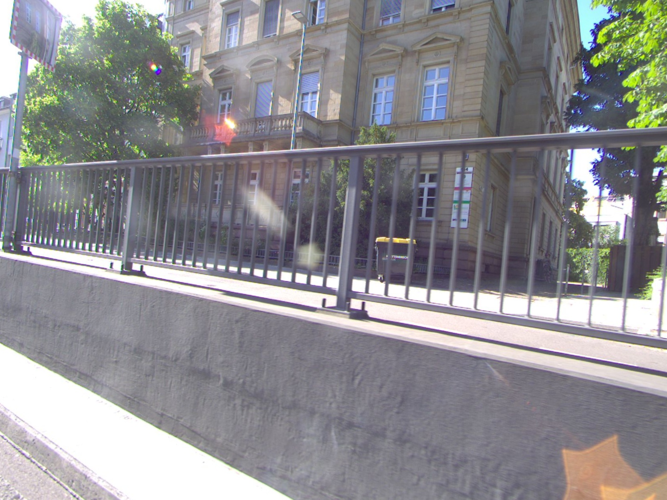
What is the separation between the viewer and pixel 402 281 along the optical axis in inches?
520

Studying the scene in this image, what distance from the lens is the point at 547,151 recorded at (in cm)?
193

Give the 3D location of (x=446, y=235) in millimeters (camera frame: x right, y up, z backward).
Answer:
(4499, 557, -16106)

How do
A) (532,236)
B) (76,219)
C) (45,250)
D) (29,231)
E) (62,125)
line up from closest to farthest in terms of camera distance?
(76,219) < (45,250) < (29,231) < (62,125) < (532,236)

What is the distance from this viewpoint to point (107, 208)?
4.10 metres

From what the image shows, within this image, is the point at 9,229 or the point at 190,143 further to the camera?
the point at 190,143

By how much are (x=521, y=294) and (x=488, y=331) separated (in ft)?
23.4

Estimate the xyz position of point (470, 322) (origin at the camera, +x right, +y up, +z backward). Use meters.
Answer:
(2.28, -1.16, -6.65)

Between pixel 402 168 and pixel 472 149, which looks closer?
pixel 472 149

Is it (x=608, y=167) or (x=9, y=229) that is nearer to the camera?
(x=608, y=167)

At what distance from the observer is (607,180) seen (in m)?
1.81

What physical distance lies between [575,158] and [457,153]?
577mm

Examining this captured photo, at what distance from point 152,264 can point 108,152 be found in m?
22.7

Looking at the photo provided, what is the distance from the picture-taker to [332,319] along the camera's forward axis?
5983 mm

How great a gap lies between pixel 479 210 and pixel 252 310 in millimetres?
12907

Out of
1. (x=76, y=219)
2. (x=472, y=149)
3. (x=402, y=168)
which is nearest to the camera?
(x=472, y=149)

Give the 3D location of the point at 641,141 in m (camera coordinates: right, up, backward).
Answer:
(1.33, 0.45, -1.71)

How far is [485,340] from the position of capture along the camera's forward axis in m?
5.36

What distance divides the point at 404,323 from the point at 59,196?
15.1 ft

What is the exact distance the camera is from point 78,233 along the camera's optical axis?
4.41 meters

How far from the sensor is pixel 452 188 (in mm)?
16089

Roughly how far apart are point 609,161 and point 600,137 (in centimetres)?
11

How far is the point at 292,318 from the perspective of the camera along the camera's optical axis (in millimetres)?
5857
